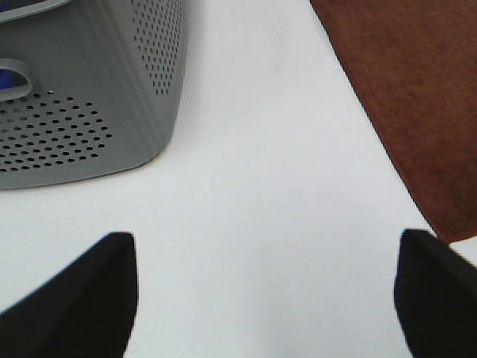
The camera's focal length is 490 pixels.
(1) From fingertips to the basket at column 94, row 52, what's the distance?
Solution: 27.8 cm
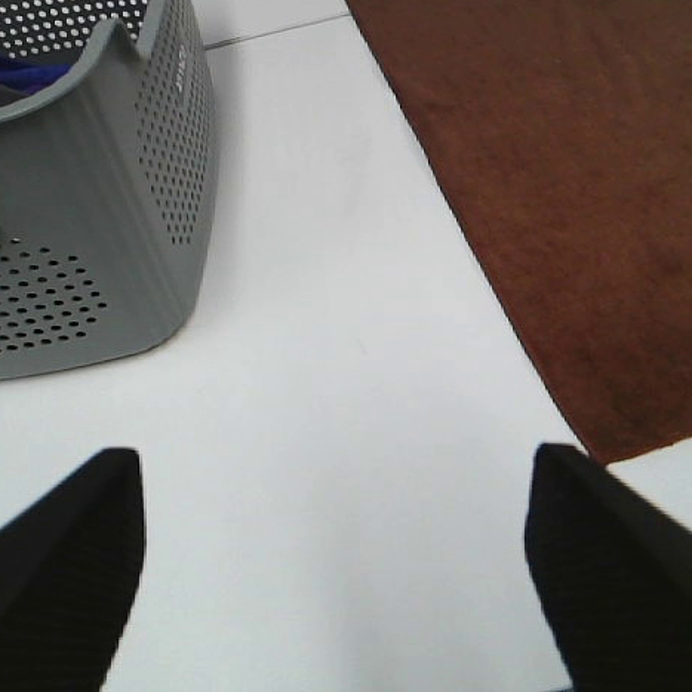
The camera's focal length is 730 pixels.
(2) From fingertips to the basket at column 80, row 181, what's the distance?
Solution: 27.8 cm
